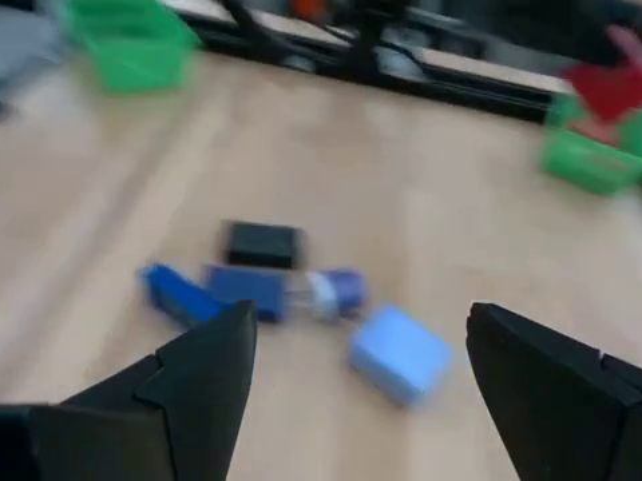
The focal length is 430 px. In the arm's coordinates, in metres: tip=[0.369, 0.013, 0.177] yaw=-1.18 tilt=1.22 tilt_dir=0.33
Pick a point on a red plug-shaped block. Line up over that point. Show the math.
Red plug-shaped block: pixel (619, 88)
Where the gripper would land: below the picture
Offset right in the picture ≈ 0.201 m
Offset up in the picture ≈ 0.225 m
Picture right, in the arm's axes = (cos(yaw), sin(yaw)) = (cos(-1.18), sin(-1.18)) = (0.381, -0.925)
Picture up, in the arm's axes = (-sin(yaw), cos(yaw)) = (0.925, 0.381)
Move = offset right × picture right + offset up × picture up = 0.201 × (0.381, -0.925) + 0.225 × (0.925, 0.381) = (0.285, -0.100) m
Goal = tip + move = (0.369, 0.013) + (0.285, -0.100) = (0.654, -0.087) m
Distance to move = √(0.285² + (-0.100)²) = 0.302 m
Lined up to begin with (within 0.02 m)? 0.302 ≥ 0.02, so no
